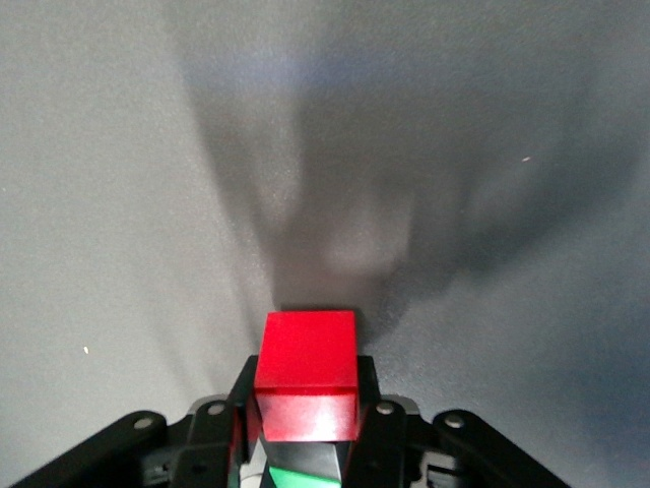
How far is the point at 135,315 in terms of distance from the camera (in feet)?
0.577

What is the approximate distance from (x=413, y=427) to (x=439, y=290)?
55mm

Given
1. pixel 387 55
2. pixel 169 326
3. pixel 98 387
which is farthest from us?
pixel 98 387

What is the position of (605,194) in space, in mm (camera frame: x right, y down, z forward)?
(89, -16, 124)

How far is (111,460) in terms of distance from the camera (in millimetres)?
95

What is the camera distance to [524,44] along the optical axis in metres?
0.103

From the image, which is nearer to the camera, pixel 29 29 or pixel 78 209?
pixel 29 29

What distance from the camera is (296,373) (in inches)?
5.25

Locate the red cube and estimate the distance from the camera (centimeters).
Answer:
(308, 374), 13.3 centimeters

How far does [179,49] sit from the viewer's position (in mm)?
112

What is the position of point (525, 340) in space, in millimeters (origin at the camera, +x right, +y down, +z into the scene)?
(82, 39, 163)

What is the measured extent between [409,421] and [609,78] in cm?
11.2

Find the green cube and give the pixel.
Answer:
(303,479)

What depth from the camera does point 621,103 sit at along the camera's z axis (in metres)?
0.109

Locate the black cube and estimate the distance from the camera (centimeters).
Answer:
(301,455), 16.8 centimeters

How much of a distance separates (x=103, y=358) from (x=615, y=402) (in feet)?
0.809

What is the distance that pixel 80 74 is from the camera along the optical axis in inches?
4.65

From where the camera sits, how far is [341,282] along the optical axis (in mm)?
154

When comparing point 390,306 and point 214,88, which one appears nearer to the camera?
point 214,88

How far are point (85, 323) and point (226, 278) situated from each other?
0.080 meters
